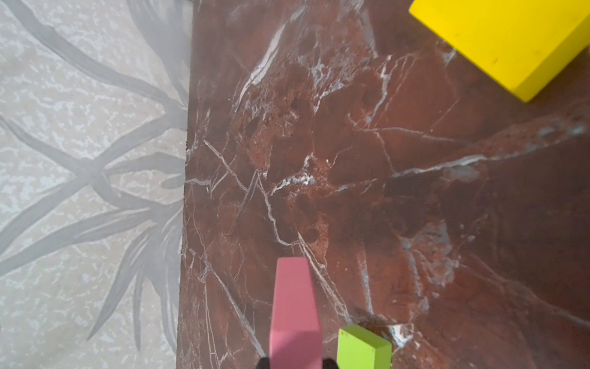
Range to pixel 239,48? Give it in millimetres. 317 millimetres
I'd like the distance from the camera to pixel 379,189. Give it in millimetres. 158 millimetres
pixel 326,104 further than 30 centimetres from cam no
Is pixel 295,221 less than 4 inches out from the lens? no
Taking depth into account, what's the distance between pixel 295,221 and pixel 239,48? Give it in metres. 0.196 metres
